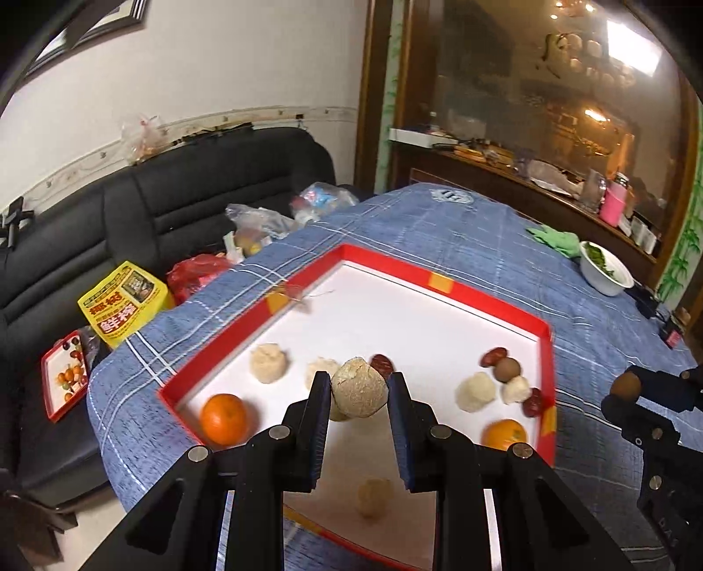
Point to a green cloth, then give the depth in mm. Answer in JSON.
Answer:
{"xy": [555, 240], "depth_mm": 485}

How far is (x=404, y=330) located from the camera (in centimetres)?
25.1

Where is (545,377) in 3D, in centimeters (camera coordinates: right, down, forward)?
(17.9, 6.0, 19.9)

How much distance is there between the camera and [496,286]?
0.332 m

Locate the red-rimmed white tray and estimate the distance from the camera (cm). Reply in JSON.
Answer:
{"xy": [444, 282], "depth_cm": 28.4}

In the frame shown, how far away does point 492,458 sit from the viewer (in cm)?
6.5

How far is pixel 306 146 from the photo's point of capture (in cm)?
105.7

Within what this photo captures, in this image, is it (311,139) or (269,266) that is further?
(311,139)

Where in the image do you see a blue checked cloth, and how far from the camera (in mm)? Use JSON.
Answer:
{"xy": [475, 229], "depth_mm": 473}

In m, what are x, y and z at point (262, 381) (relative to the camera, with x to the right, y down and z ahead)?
(-0.068, 0.052, 0.191)

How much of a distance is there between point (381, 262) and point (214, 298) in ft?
0.617

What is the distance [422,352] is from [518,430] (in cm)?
11.0

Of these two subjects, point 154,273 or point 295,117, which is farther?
point 295,117

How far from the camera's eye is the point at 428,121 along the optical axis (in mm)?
1048

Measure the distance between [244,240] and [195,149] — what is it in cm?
49.3

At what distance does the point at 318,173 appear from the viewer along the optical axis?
3.757 feet

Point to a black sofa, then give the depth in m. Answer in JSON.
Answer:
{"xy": [176, 198], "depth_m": 0.772}

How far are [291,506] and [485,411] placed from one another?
0.158 m

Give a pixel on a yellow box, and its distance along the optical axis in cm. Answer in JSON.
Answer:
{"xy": [125, 301], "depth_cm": 53.7}

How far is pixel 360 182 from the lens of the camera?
4.466 feet

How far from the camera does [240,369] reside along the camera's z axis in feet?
0.653

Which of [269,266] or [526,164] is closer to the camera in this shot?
[269,266]
